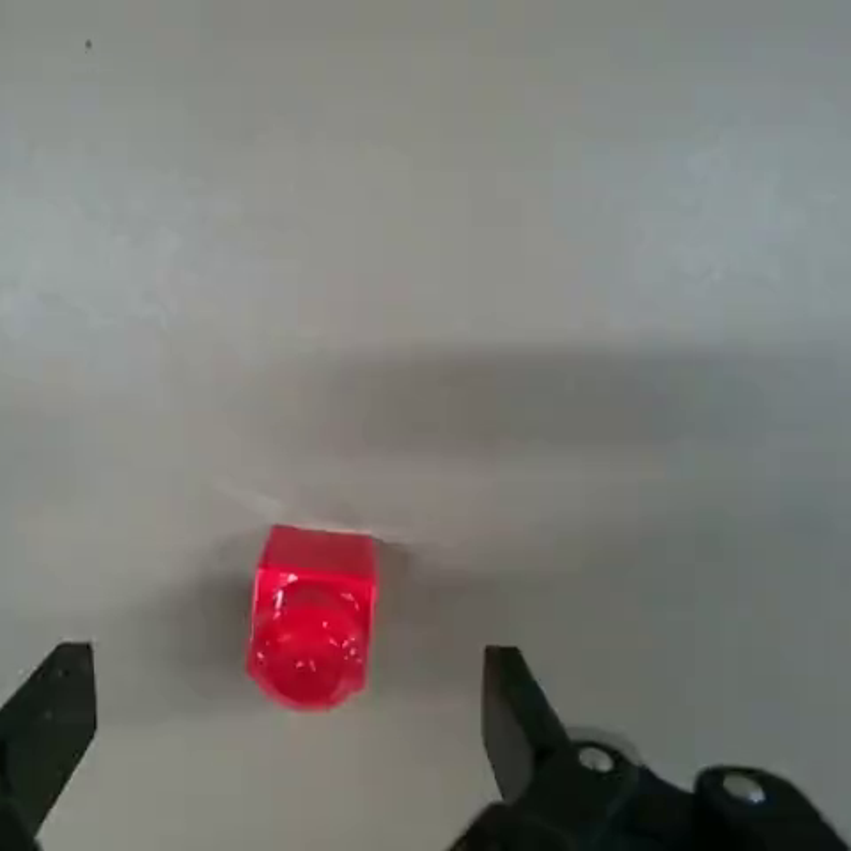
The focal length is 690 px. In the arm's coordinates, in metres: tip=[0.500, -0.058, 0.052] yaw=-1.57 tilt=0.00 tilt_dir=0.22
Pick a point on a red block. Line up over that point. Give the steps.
Red block: at (314, 614)
Going straight down, the gripper lands at: (294, 649)
Gap right in the picture ≈ 0.004 m
Gap up in the picture ≈ 0.008 m
Picture right, in the arm's axes = (cos(yaw), sin(yaw)) = (cos(-1.57), sin(-1.57)) = (0.001, -1.000)
Picture up, in the arm's axes = (-sin(yaw), cos(yaw)) = (1.000, 0.001)
Move = gap right * picture right + gap up * picture up = 0.004 * (0.001, -1.000) + 0.008 * (1.000, 0.001) = (0.008, -0.004) m
Target = tip + move = (0.500, -0.058) + (0.008, -0.004) = (0.508, -0.062) m
Length of the move = sqrt(0.008^2 + (-0.004)^2) = 0.009 m
Lined up before moving (within 0.02 m)? 0.009 < 0.02, so yes
